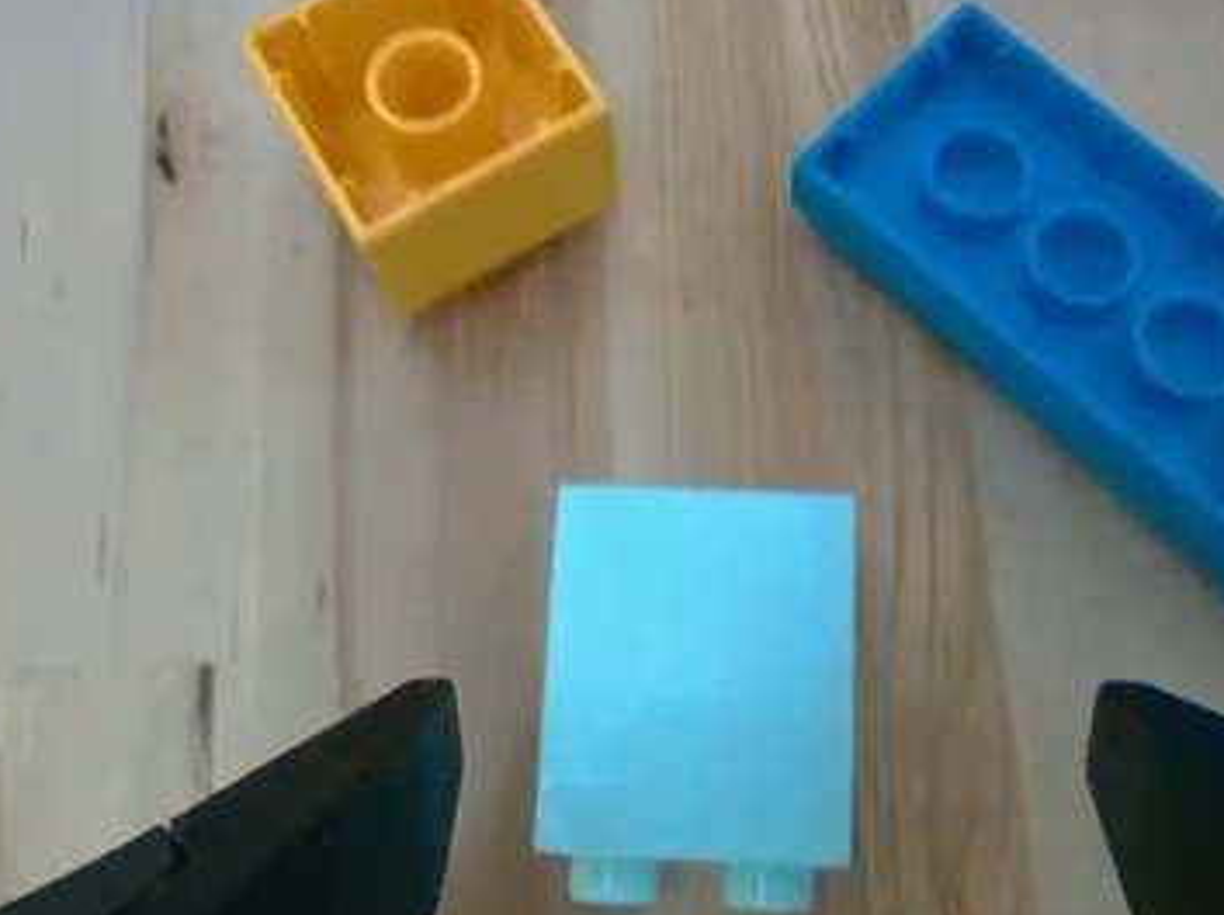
1. In the real world, how wide is the pale blue brick located at (x=702, y=698) (inches)?
around 1.3 inches
2. In three-dimensional space, how far apart are the long blue brick located at (x=1197, y=414) and the small yellow brick located at (x=428, y=102) (inches)?
around 3.8 inches
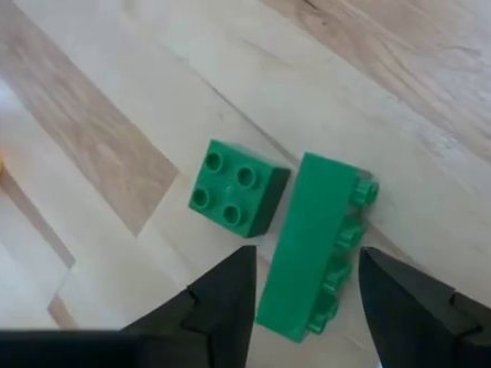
3. In the real world, how wide is the square green brick located at (x=237, y=189) (inches)?
around 1.4 inches
4. In three-dimensional space, how far apart are the long green brick located at (x=315, y=264) and the square green brick located at (x=237, y=189) (inches)?
around 1.8 inches
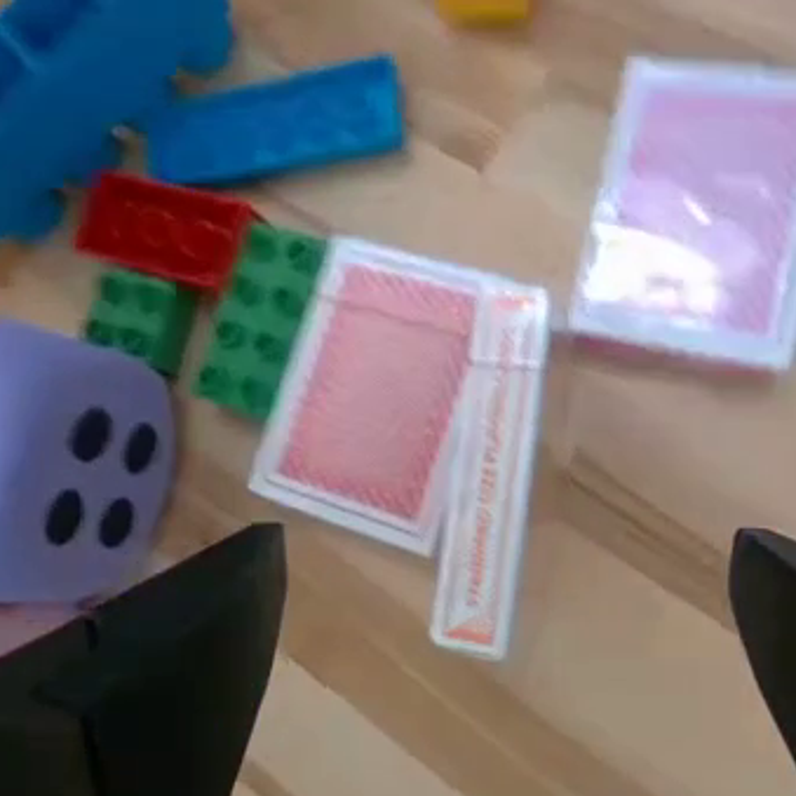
5. In the real world, how wide is the red brick (inches)?
around 1.2 inches
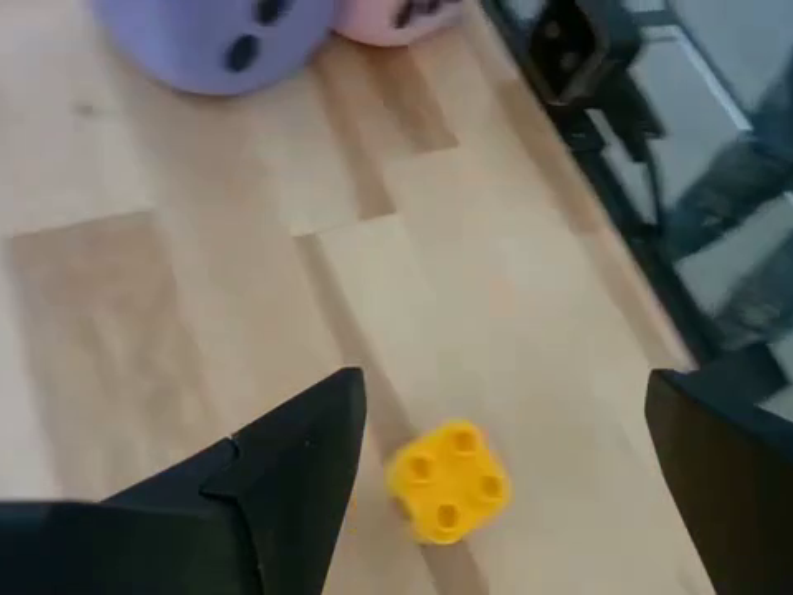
6. In the real world, how wide is the small yellow brick (inches)?
around 1.3 inches
